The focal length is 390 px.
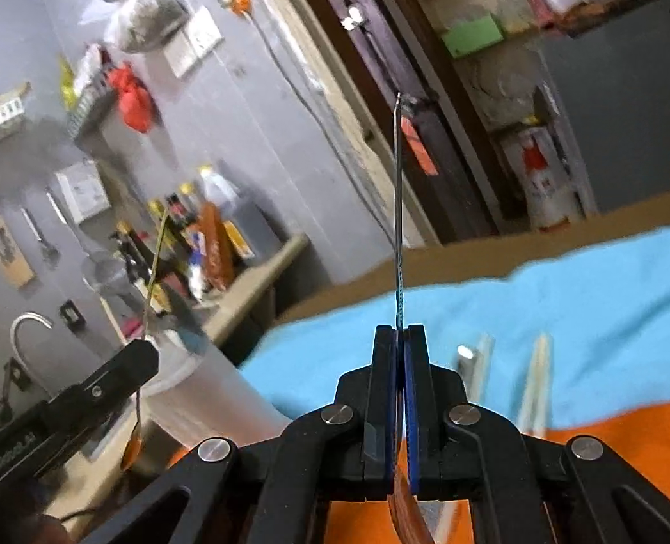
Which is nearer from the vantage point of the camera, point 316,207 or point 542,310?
point 542,310

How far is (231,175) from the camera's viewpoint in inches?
35.05

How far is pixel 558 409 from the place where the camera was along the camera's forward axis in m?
0.211

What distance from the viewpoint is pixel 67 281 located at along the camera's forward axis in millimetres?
912

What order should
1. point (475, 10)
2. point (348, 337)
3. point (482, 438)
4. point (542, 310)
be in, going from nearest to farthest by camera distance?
1. point (482, 438)
2. point (542, 310)
3. point (348, 337)
4. point (475, 10)

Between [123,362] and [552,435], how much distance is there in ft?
0.793

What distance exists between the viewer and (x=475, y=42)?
4.659 feet

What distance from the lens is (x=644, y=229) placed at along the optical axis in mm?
248

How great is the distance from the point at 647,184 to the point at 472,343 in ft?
2.972

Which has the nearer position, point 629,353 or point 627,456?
point 627,456

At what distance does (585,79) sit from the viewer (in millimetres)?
711

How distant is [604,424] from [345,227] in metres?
0.697

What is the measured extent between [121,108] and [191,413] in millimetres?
867

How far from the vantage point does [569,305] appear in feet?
0.834

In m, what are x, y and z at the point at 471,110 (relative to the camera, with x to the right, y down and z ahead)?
(0.634, -0.763, 1.664)

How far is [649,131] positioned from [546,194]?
0.724 m

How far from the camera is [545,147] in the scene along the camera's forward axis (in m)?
1.383

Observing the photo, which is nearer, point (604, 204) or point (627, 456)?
point (627, 456)

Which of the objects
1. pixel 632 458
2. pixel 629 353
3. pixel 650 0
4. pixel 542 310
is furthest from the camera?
pixel 650 0

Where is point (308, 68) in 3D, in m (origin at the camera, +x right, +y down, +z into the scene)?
(-0.059, -0.374, 0.661)

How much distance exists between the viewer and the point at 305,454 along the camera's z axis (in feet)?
0.233

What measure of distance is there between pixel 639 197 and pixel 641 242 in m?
0.836

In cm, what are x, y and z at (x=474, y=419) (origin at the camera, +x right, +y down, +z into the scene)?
(2.9, 3.3, 7.8)
